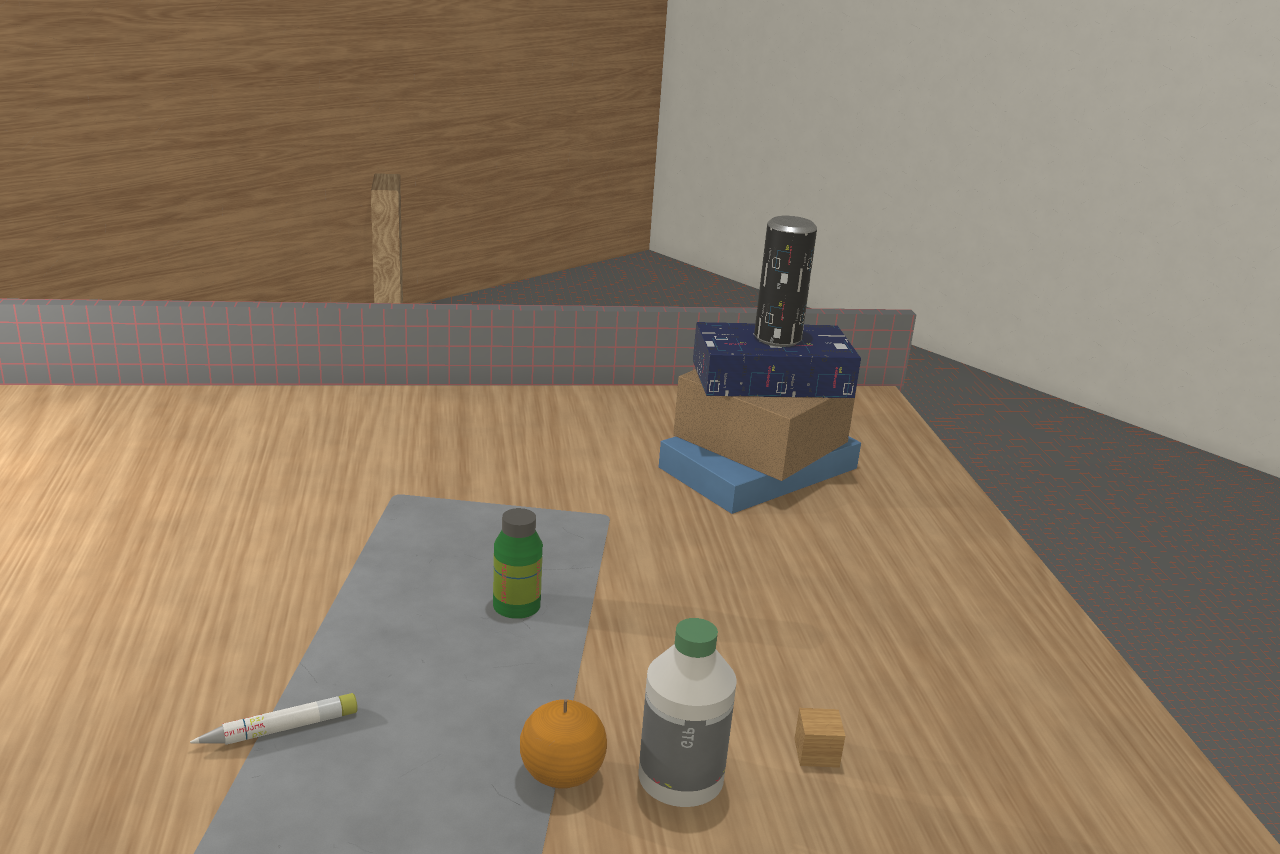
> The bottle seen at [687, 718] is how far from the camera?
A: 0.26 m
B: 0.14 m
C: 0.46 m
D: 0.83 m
D
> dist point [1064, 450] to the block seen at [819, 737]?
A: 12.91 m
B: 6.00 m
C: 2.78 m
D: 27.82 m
C
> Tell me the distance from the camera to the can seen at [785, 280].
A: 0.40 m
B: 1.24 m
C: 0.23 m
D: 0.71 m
B
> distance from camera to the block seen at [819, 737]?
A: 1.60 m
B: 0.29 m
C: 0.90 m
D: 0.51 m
C
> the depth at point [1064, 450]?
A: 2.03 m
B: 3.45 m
B
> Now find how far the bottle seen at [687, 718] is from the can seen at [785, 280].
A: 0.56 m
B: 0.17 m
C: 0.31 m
A
